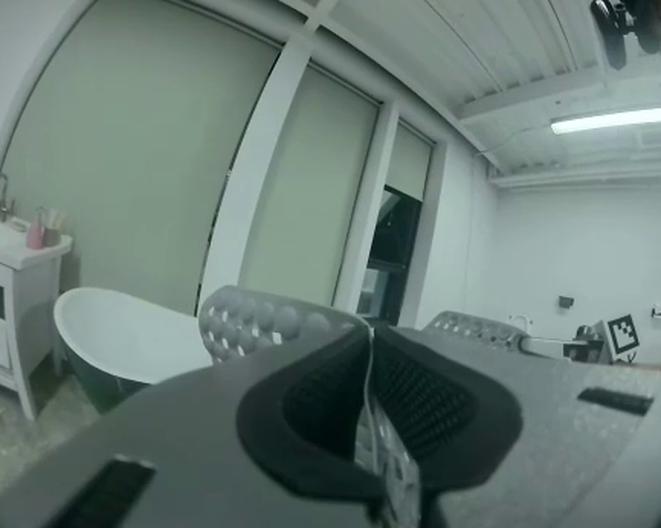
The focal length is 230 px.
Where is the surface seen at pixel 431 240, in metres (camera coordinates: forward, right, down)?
(2.144, 0.999, -0.216)

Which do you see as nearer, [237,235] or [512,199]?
[237,235]

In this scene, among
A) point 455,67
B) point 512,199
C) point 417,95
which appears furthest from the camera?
point 512,199

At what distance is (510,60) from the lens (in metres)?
1.04

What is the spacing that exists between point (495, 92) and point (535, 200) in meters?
1.89

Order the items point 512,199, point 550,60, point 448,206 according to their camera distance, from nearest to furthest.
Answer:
point 550,60 → point 448,206 → point 512,199

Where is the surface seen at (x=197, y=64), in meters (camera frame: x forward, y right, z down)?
(0.992, -0.851, -1.109)

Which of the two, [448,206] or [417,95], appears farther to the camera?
[448,206]

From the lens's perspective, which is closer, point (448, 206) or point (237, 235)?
point (237, 235)

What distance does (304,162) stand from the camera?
150.3cm

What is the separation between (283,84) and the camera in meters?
1.17

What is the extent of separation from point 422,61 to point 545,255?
2923 mm

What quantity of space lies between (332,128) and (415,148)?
1.03 meters

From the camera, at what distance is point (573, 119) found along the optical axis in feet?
3.83

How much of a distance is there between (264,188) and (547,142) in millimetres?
3122

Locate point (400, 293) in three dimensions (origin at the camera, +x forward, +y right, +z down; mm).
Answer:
(2366, 726, 328)

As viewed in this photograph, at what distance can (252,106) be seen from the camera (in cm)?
123.1

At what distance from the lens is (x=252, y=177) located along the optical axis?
1.23 meters

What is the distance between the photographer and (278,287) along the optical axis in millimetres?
1601

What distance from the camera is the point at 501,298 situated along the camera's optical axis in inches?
110.47

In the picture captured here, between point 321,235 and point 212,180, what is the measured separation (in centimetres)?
81.1

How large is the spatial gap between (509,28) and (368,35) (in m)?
1.10

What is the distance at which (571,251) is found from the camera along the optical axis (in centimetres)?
204.9
